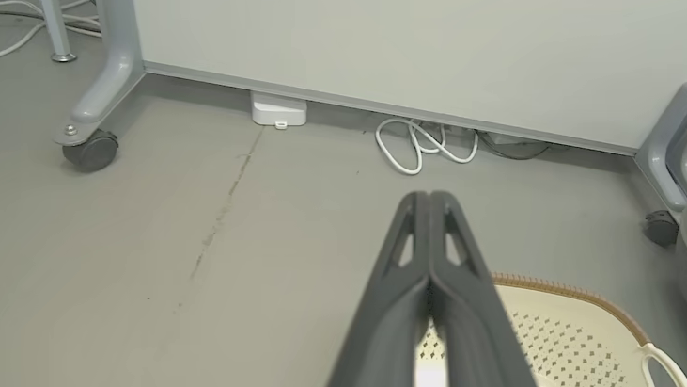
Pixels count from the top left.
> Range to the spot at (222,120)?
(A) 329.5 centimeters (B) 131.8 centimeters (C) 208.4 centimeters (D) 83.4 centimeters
(D) 83.4 centimeters
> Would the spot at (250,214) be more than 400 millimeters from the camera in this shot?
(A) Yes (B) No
(A) Yes
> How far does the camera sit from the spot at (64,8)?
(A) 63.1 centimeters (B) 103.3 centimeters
(B) 103.3 centimeters
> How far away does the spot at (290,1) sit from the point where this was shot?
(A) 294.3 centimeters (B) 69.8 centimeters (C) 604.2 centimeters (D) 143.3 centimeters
(B) 69.8 centimeters
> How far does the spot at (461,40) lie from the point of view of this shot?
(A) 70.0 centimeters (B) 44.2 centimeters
(A) 70.0 centimeters
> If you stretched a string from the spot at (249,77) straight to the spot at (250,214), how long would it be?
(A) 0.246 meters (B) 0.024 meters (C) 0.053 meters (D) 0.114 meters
(A) 0.246 meters
